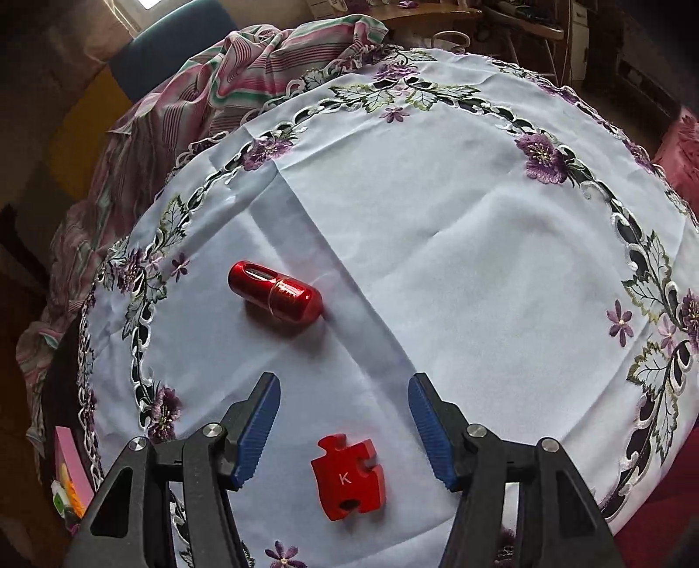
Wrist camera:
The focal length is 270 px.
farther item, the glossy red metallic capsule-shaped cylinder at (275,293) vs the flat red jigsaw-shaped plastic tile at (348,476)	The glossy red metallic capsule-shaped cylinder
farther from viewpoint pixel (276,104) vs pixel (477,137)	Pixel (276,104)
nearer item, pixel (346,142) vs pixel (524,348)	Pixel (524,348)
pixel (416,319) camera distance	14.7 centimetres
